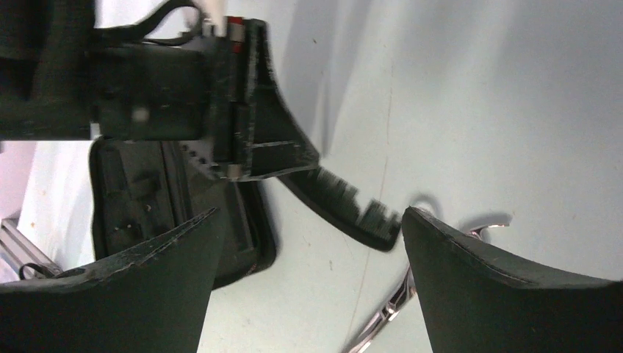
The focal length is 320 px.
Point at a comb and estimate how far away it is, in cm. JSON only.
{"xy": [344, 202], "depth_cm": 26.3}
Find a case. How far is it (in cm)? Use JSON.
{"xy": [139, 199], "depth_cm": 36.6}
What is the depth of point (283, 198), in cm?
29.4
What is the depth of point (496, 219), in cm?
20.7
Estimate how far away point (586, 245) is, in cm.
18.3
